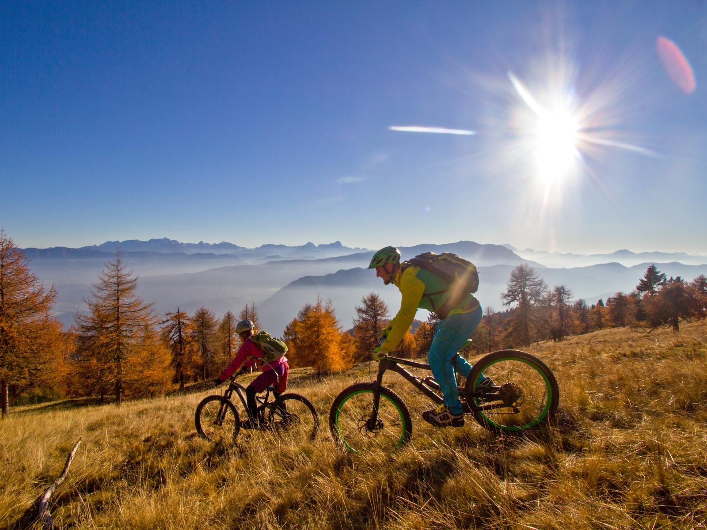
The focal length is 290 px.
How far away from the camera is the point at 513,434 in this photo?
350cm

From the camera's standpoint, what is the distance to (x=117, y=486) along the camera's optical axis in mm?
4027

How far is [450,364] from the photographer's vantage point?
3.68m

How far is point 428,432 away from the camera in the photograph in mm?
3977

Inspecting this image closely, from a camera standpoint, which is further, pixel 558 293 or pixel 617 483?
pixel 558 293

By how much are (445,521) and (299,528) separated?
126 centimetres

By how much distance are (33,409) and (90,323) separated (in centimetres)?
1123

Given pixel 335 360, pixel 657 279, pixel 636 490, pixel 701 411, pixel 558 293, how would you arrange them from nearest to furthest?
pixel 636 490 < pixel 701 411 < pixel 335 360 < pixel 558 293 < pixel 657 279

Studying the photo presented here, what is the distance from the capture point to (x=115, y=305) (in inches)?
826

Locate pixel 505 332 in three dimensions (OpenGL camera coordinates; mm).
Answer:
(17061, -7741, -33732)

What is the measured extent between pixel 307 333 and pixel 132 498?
83.7 ft

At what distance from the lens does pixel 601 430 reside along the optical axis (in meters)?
3.14

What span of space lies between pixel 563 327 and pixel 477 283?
45.7 meters

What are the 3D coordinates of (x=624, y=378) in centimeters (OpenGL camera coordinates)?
(409, -174, -459)

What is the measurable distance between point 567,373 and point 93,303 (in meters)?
26.9

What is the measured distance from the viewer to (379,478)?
9.52ft

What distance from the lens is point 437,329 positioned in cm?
377

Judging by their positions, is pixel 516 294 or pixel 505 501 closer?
pixel 505 501

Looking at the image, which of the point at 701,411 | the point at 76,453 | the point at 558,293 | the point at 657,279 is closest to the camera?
the point at 701,411

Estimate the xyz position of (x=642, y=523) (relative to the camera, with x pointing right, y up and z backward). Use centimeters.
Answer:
(178, -161, -188)

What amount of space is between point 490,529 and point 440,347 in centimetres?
181

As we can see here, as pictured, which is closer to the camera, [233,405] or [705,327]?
[233,405]

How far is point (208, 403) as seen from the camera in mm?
6048
